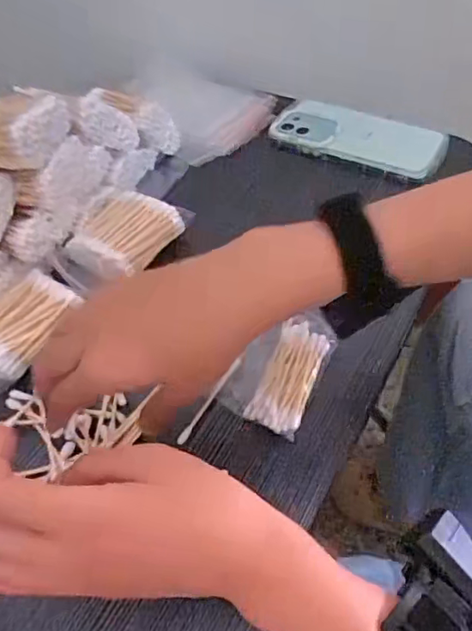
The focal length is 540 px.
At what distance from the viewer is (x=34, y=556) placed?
24.3 centimetres

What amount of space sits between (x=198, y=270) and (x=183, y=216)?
0.20 metres

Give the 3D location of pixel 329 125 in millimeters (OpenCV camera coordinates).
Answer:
(95, -180, 514)

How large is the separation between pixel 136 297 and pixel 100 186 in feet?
0.79

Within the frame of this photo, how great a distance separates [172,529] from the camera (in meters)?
0.24

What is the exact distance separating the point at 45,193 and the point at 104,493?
0.867 ft

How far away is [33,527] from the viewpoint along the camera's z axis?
0.24m

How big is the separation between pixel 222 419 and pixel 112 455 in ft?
0.33

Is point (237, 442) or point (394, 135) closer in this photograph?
point (237, 442)

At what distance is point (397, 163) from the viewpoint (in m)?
0.47

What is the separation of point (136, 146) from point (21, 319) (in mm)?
190

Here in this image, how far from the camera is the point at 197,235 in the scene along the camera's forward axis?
0.53 metres

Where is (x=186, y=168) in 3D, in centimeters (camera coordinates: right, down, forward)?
(-3.7, -13.4, 52.7)

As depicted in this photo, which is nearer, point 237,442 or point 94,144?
point 237,442

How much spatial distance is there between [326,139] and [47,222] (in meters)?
0.25

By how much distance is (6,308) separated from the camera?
1.339 feet

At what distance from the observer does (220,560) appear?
0.780ft

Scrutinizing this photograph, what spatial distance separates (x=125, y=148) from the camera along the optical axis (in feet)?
1.64

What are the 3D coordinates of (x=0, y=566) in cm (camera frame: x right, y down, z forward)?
(-9.6, 10.8, 25.3)

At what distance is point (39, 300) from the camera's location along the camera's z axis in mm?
410
